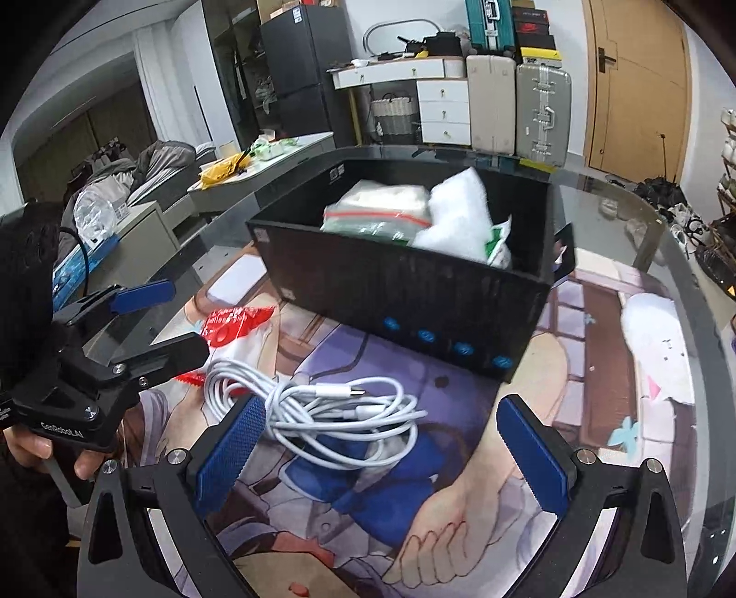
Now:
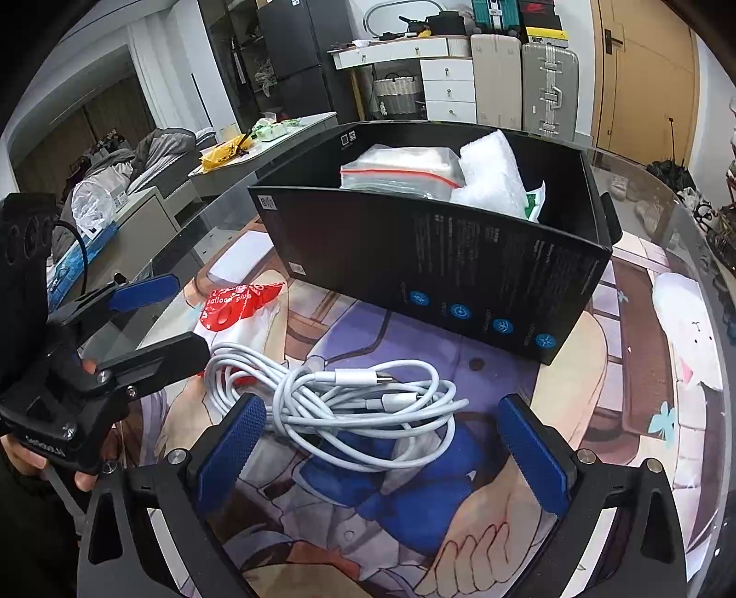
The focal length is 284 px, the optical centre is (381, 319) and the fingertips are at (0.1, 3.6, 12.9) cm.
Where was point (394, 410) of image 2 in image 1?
[365, 418]
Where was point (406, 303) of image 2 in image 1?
[381, 327]
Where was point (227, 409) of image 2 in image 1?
[224, 414]
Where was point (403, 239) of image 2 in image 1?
[374, 274]
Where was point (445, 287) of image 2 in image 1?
[412, 315]
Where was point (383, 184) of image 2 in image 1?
[359, 226]
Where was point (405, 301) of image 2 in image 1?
[381, 325]
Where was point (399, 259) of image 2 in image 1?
[372, 290]
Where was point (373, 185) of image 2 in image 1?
[350, 227]
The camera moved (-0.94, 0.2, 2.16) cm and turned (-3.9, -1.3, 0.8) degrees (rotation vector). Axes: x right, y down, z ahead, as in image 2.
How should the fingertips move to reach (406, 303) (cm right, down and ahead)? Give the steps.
In image 1: (381, 327)
Lens distortion: small
With the camera's turn undone = (381, 327) rotated by (3.9, 1.3, -0.8) degrees = (387, 308)
Disparity in x = 387 - 406 = -19 px
Pixels from centre = 387 - 381 = 6 px
Depth = (focal length * move right - pixels from centre * move ahead) / disparity = (284 * (-0.94) - 6 * 2.16) / (-19) = (-266.96 - 12.96) / (-19) = -279.92 / (-19) = 14.7 cm
Right of the camera = (x - centre x) * depth / focal length = (406 - 381) * 14.7 / 284 = 1.3 cm
Down from the camera = (y - centre y) * depth / focal length = (303 - 319) * 14.7 / 284 = -0.8 cm
Offset = (right, down, depth) - fingertips = (1.3, -0.8, 14.7) - (0.1, 3.6, 12.9) = (1.2, -4.4, 1.8) cm
Between the fingers? no
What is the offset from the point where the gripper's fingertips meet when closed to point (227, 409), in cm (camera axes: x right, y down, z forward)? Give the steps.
In image 1: (224, 414)
Lens distortion: too large to triangulate
Depth ≈ 12.6 cm
Right of the camera ≈ -8.1 cm
Down from the camera ≈ 4.7 cm
Offset = (right, down, depth) - fingertips = (-8.1, 4.7, 12.6) - (0.1, 3.6, 12.9) = (-8.2, 1.1, -0.3) cm
Between the fingers? no
